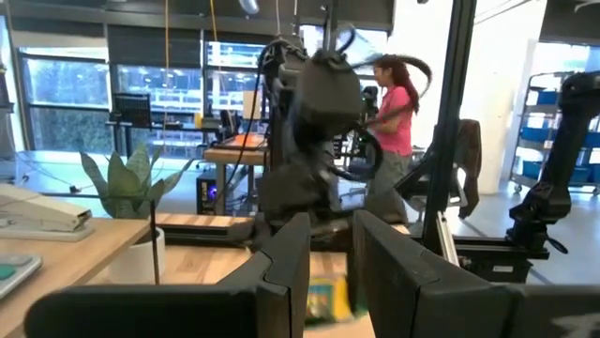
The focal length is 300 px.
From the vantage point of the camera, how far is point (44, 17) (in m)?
3.681

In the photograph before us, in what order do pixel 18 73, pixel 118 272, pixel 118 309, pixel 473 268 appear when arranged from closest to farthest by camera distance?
pixel 118 309 < pixel 118 272 < pixel 473 268 < pixel 18 73

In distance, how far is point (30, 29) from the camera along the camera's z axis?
12.082ft

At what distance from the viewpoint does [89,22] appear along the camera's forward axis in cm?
370.7

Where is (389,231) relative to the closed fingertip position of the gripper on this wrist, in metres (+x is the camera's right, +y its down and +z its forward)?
(0.015, -0.002, -0.022)

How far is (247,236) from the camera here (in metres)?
0.307

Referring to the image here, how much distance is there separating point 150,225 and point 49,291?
17.0 cm

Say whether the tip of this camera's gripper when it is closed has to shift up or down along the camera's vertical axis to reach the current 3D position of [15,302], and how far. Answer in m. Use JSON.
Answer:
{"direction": "down", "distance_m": 0.090}

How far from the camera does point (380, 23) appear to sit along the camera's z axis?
166.36 inches

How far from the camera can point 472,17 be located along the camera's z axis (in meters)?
0.603

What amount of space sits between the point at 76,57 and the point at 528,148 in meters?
5.971

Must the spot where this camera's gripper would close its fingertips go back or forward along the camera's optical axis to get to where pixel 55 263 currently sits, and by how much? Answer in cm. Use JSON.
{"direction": "forward", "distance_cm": 20.2}

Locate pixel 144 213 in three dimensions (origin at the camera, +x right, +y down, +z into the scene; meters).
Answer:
(-0.266, 0.070, 0.508)

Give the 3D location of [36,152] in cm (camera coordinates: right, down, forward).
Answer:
(-335.4, -24.1, 377.4)

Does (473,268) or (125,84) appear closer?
(473,268)

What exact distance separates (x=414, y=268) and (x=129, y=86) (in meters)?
4.428

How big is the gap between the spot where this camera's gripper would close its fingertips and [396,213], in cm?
16.7

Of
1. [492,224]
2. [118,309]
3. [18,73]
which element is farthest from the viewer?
[18,73]

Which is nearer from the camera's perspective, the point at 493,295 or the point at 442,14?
the point at 493,295

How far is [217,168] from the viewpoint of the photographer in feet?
6.361

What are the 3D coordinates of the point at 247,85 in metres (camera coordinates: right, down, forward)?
(-0.694, -1.065, 3.767)

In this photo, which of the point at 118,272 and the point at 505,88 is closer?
the point at 118,272

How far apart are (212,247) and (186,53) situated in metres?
3.714

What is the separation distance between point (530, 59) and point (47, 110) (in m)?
6.263

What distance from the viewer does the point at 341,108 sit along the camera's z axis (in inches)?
10.46

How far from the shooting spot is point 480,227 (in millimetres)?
3067

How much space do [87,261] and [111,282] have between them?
0.254 m
